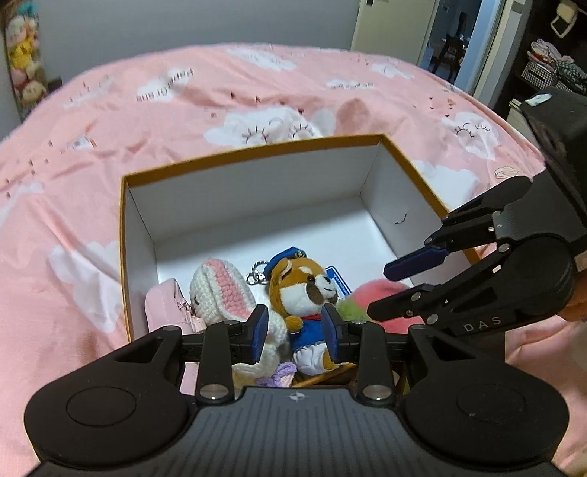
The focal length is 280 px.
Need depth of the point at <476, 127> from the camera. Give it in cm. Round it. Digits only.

57

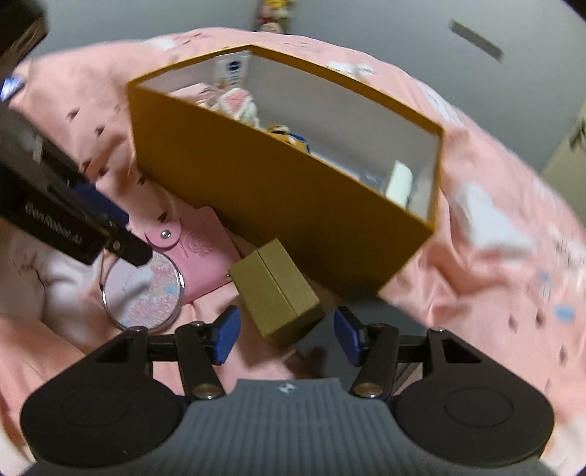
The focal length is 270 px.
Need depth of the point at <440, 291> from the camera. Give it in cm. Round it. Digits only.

23

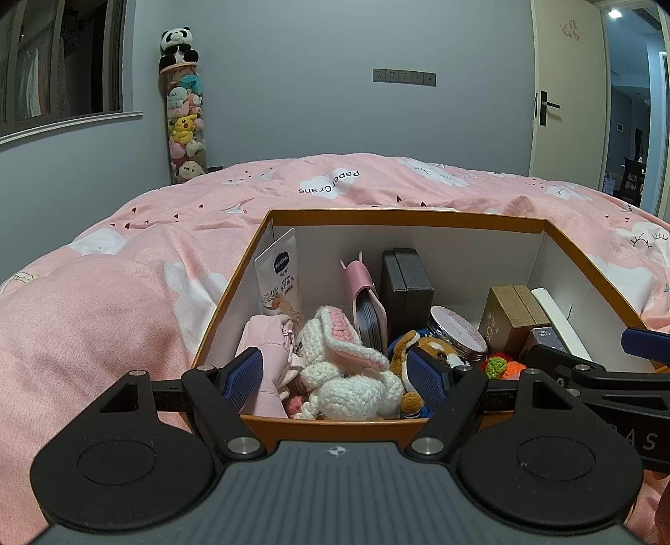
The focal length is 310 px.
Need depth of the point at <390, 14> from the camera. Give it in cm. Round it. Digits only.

152

